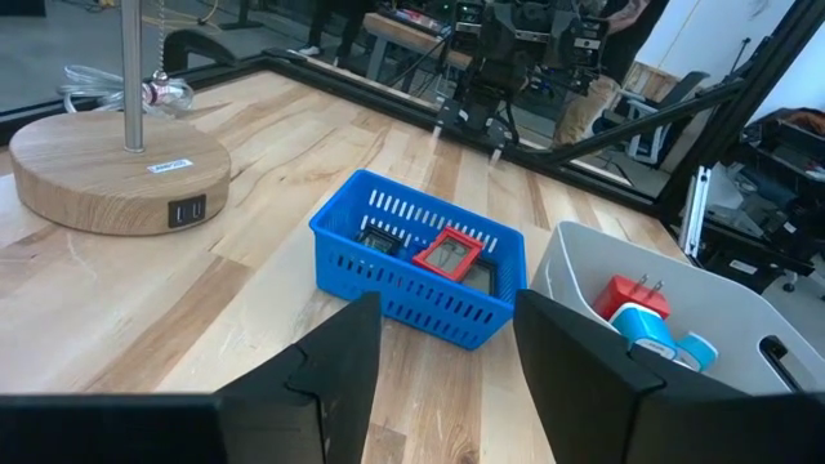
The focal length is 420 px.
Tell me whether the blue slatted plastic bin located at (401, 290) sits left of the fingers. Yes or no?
Yes
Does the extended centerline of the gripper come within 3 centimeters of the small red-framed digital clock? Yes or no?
No
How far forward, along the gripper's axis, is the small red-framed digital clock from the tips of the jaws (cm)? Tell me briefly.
About 20.1 centimeters.
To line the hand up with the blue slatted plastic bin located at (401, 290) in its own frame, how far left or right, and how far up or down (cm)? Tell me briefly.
Shift 2.0 centimeters left and 7.6 centimeters down.
